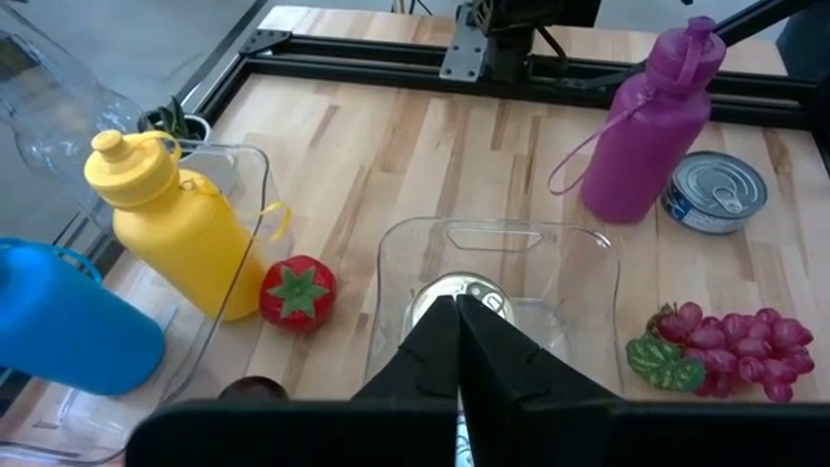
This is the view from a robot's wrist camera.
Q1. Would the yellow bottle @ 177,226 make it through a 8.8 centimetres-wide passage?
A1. Yes

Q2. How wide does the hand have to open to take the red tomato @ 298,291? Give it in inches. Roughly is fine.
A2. 2

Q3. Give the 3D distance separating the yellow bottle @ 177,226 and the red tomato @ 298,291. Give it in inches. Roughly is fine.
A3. 4

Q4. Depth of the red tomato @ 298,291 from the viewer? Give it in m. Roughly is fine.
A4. 0.34

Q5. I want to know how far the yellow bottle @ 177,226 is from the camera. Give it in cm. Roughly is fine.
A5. 28

